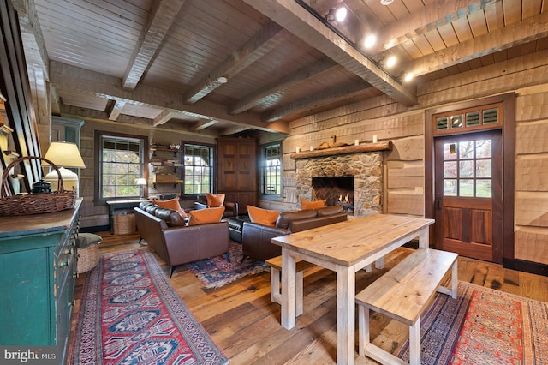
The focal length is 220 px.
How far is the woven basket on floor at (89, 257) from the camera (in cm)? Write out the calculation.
Edge pixels: (98, 244), (78, 274)
Real size ≈ 46.0 cm
Size in pixels = √((98 − 78)² + (274 − 244)²) = 36 px
Depth = focal length × real size ÷ size in pixels = 220 × 46.0 ÷ 36 = 281.1 cm
